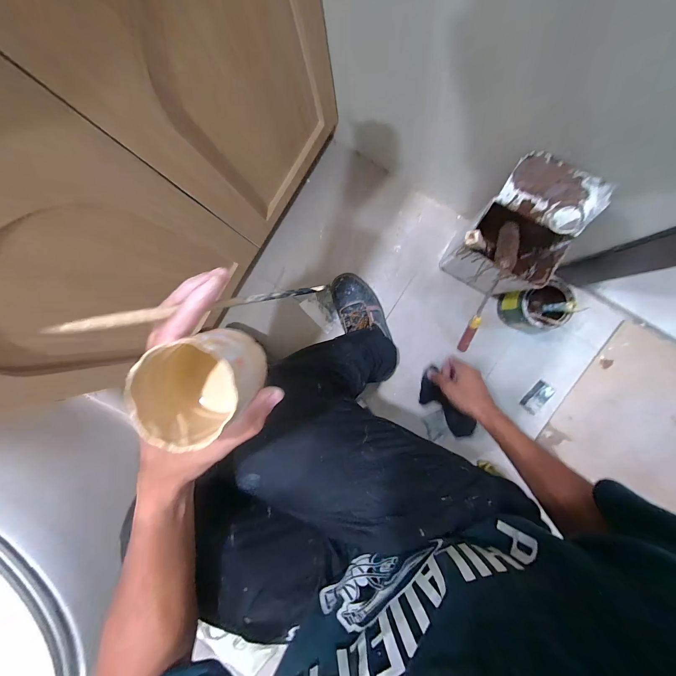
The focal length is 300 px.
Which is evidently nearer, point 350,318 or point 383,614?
point 383,614

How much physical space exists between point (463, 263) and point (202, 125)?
616 millimetres

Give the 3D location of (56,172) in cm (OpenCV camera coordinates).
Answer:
(-26.8, -15.7, 28.7)

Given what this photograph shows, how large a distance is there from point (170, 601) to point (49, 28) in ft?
1.551

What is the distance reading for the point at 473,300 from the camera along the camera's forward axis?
2.497ft

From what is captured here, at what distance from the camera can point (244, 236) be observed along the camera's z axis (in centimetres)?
63.9

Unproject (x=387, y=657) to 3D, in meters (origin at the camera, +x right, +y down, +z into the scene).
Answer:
(0.038, 0.245, 0.231)

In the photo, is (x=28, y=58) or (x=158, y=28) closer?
(x=28, y=58)

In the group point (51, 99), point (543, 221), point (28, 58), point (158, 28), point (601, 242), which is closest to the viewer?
point (28, 58)

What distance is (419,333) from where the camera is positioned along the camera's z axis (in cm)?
79.3

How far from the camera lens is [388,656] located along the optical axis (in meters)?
0.232

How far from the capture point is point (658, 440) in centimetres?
78.2

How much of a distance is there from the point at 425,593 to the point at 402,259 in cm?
68.5

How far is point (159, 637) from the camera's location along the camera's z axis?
265 mm

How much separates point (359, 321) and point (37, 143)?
56.6cm

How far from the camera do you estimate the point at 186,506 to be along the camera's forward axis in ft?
0.869

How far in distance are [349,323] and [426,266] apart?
255 mm

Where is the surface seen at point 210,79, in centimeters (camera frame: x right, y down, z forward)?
(-16.2, -32.7, 38.1)

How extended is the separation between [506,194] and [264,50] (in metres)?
0.438

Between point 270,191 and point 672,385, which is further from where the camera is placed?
point 672,385

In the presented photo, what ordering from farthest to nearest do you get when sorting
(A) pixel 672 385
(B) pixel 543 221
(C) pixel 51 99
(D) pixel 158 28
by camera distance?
(A) pixel 672 385 > (B) pixel 543 221 > (D) pixel 158 28 > (C) pixel 51 99

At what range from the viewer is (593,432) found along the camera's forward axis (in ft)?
2.470

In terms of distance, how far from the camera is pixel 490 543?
314 millimetres
